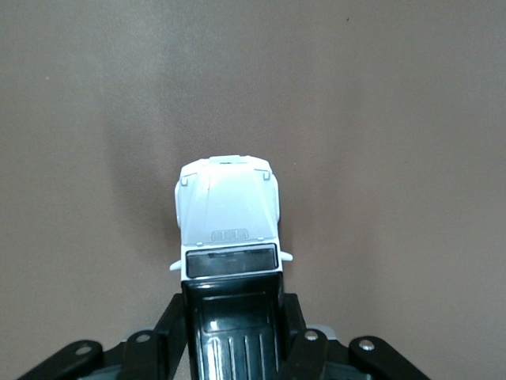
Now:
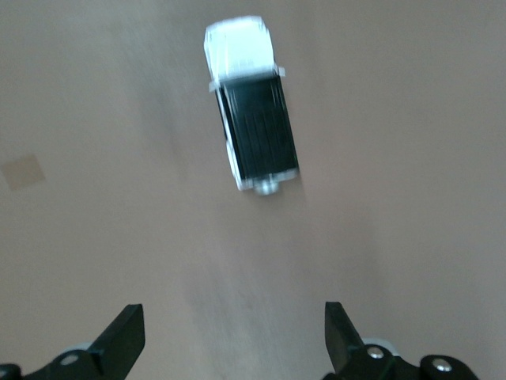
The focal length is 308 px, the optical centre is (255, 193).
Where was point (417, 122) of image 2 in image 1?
[469, 275]
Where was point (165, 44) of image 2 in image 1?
[133, 120]
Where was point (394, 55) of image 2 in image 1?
[453, 184]
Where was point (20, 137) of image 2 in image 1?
out of view
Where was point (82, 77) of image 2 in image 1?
out of view
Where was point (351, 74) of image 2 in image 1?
[393, 200]
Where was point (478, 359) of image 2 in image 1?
out of view
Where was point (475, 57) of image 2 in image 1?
out of view
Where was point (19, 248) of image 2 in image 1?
out of view
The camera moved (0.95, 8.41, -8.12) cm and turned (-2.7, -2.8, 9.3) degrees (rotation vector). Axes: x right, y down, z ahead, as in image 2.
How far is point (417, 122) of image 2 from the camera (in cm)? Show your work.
Same point in image 1: (469, 275)
Lens distortion: small
With the camera's turn undone = (469, 275) rotated by (2.7, 2.8, -9.3) degrees = (500, 225)
Shift in y = 225 − 122 = 103 px
Pixels from centre = 225 − 193 = 32 px
Depth = (focal length × move down − pixels from centre × move ahead) ÷ shift = (308 × 8.41 − 32 × (-8.12)) ÷ 103 = (2590.28 − (-259.84)) ÷ 103 = 2850.12 ÷ 103 = 27.7 cm
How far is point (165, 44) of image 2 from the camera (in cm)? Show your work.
Same point in image 1: (133, 120)
Lens distortion: small
With the camera's turn undone = (133, 120) rotated by (2.7, 2.8, -9.3) degrees = (138, 126)
Shift in y = 126 − 44 = 82 px
Pixels from centre = 126 − 193 = -67 px
Depth = (focal length × move down − pixels from centre × move ahead) ÷ shift = (308 × 8.41 − (-67) × (-8.12)) ÷ 82 = (2590.28 − 544.04) ÷ 82 = 2046.24 ÷ 82 = 25.0 cm
